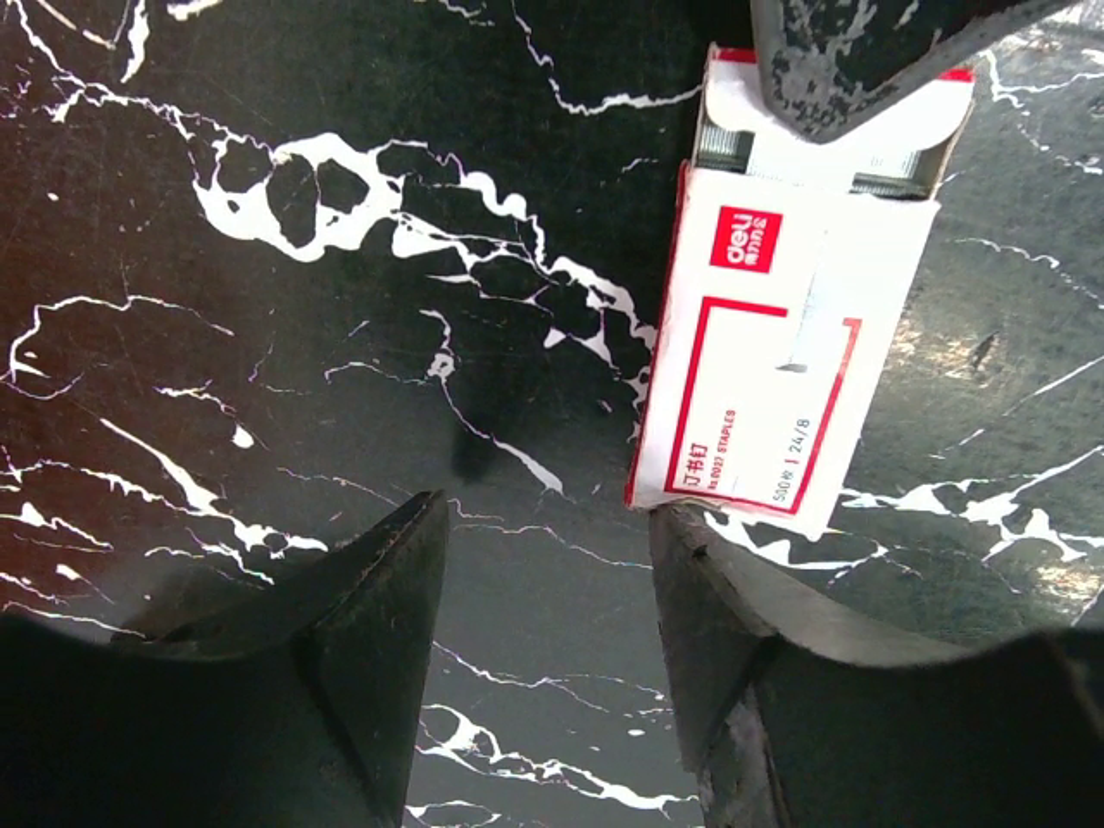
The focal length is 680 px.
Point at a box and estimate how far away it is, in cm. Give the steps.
Position in the image: (799, 233)
Edge pixels: (671, 259), (900, 313)
Apparent span = √((900 − 671)² + (313 − 259)²) = 235 px
Real span ≈ 3.8 cm
Distance = focal length × real span / apparent span = 680 × 3.8 / 235 = 11.0 cm
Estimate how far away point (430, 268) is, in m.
0.134
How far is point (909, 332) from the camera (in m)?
0.123
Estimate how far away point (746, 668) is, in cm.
7.7
